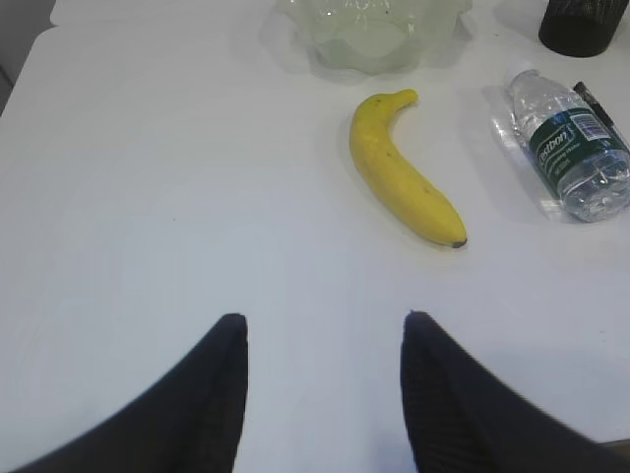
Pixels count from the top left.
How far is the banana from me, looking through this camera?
around 40.1 cm
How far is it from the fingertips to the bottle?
around 34.9 cm
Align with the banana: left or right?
right
